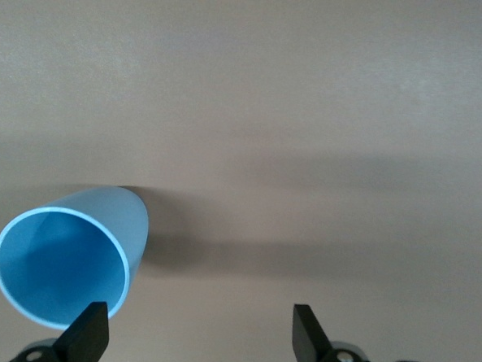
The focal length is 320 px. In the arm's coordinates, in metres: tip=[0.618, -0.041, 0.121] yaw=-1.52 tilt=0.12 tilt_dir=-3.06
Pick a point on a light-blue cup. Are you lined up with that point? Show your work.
Light-blue cup: pixel (69, 254)
Where the gripper would land: (209, 231)
Offset right in the image ≈ -0.109 m
Offset up in the image ≈ -0.002 m
Image right, in the arm's axes = (cos(yaw), sin(yaw)) = (cos(-1.52), sin(-1.52)) = (0.051, -0.999)
Image up, in the arm's axes = (-sin(yaw), cos(yaw)) = (0.999, 0.051)
Move = offset right * image right + offset up * image up = -0.109 * (0.051, -0.999) + (-0.002) * (0.999, 0.051) = (-0.008, 0.109) m
New position = tip + move = (0.618, -0.041) + (-0.008, 0.109) = (0.610, 0.068) m
Distance to move = sqrt((-0.008)^2 + 0.109^2) = 0.109 m
Lined up (within 0.02 m)? 0.109 >= 0.02, so no
